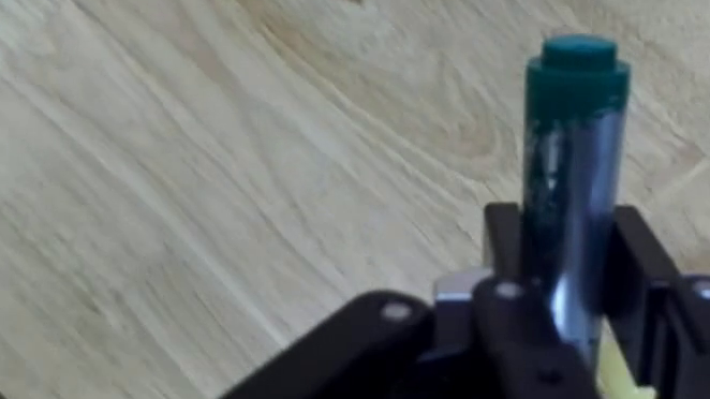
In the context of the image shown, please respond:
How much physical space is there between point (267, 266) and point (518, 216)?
0.222 m

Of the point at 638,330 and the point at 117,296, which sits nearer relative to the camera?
the point at 638,330

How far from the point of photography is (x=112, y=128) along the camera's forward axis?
1.194 ft

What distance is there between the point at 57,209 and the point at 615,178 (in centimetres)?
29.8

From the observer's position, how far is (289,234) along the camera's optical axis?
1.178ft

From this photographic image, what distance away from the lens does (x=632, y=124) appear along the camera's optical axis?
0.316m

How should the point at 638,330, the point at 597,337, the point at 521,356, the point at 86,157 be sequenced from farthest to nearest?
the point at 86,157 > the point at 597,337 > the point at 638,330 > the point at 521,356

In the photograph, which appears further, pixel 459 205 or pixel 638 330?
pixel 459 205

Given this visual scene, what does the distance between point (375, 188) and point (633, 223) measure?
199 mm

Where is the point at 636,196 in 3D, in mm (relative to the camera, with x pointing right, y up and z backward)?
(119, 1, -323)

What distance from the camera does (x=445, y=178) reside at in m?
0.338

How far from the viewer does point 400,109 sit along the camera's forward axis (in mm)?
334

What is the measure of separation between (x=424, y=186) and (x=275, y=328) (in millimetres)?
99

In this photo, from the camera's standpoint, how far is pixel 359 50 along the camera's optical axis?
0.332 m

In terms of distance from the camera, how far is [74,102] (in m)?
0.365

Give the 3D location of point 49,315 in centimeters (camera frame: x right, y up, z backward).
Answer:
(-14.5, -5.5, -39.5)

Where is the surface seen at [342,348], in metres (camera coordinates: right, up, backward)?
(-0.002, -0.021, -0.113)

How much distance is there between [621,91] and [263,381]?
8.2cm

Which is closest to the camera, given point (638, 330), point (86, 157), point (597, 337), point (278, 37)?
point (638, 330)

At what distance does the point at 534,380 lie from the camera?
9.7cm

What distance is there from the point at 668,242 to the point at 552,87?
0.700 ft

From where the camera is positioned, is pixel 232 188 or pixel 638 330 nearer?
pixel 638 330

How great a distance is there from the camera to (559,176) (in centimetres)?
14.4
